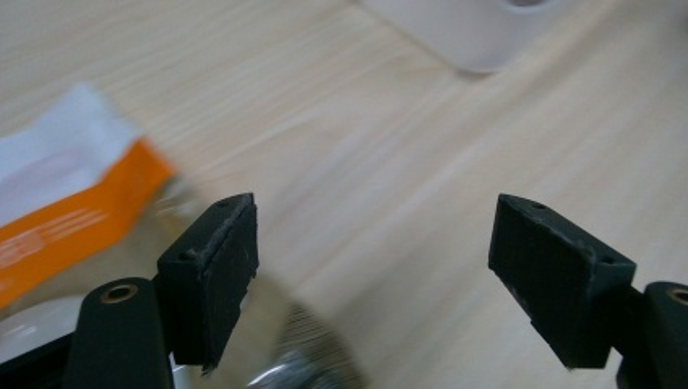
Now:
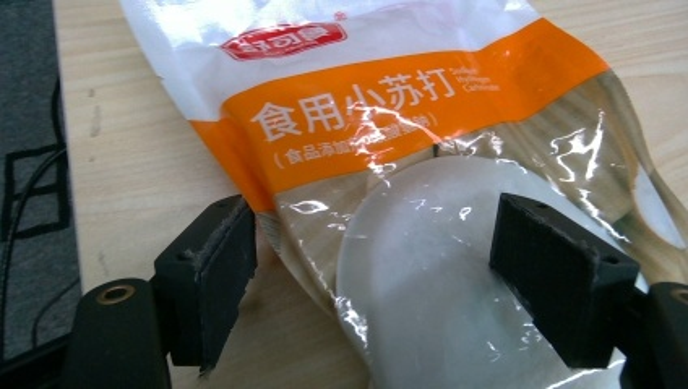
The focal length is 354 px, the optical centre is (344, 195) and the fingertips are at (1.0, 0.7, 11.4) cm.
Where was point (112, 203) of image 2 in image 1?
out of view
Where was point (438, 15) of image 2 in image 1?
[62, 162]
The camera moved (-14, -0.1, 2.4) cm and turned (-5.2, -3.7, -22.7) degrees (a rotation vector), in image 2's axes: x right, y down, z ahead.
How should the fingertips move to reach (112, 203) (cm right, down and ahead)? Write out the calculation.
Same point in image 1: out of view, so can't triangulate
Depth by eye ≈ 12.1 cm
Right of the camera = (x − centre x) × depth ÷ focal length = (112 − 344) × 12.1 ÷ 354 = -7.9 cm
Down from the camera = (y − centre y) × depth ÷ focal length = (203 − 195) × 12.1 ÷ 354 = 0.3 cm
Offset = (right, down, depth) − fingertips = (-7.9, 0.3, 12.1) − (1.0, 0.7, 11.4) = (-8.9, -0.4, 0.7) cm
Between the fingers? no
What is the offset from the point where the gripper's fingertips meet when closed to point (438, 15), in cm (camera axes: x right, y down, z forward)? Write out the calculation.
Same point in image 1: (62, 162)
Lens distortion: small
With the camera's turn undone = (62, 162) rotated by (5.2, 3.7, 22.7) degrees = (130, 32)
Disparity in x = 130 − 438 = -308 px
Pixels from centre = 130 − 344 = -214 px
Depth = (focal length × move right − pixels from centre × move ahead) ÷ disparity = (354 × (-14) − (-214) × 2.4) ÷ (-308) = (-4956 − (-513.6)) ÷ (-308) = -4442.4 ÷ (-308) = 14.4 cm
Right of the camera = (x − centre x) × depth ÷ focal length = (438 − 344) × 14.4 ÷ 354 = 3.8 cm
Down from the camera = (y − centre y) × depth ÷ focal length = (15 − 195) × 14.4 ÷ 354 = -7.3 cm
Offset = (right, down, depth) − fingertips = (3.8, -7.3, 14.4) − (1.0, 0.7, 11.4) = (2.8, -8.0, 3.0) cm
Between the fingers? no
